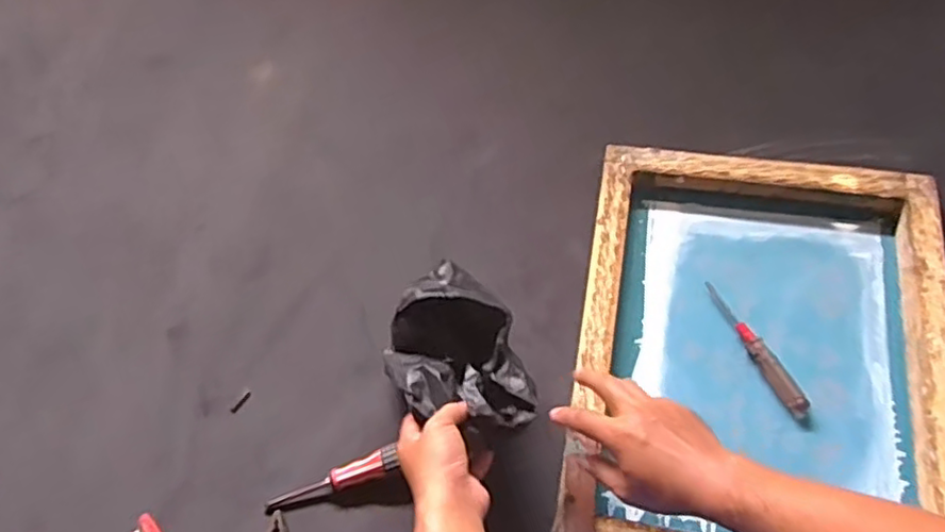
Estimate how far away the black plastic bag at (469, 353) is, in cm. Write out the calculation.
Edges: (445, 259), (445, 404)
Real span across the line of sight ≈ 14.4 cm
Span in pixels = 404 - 259 = 145 px
Focal length ≈ 680 px
Depth = focal length * real span / span in pixels = 680 * 14.4 / 145 = 67.5 cm
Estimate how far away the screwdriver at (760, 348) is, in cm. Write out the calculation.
Edges: (709, 282), (808, 421)
Real span across the line of sight ≈ 18.7 cm
Span in pixels = sqrt((808 - 709)^2 + (421 - 282)^2) = 171 px
Depth = focal length * real span / span in pixels = 680 * 18.7 / 171 = 74.4 cm
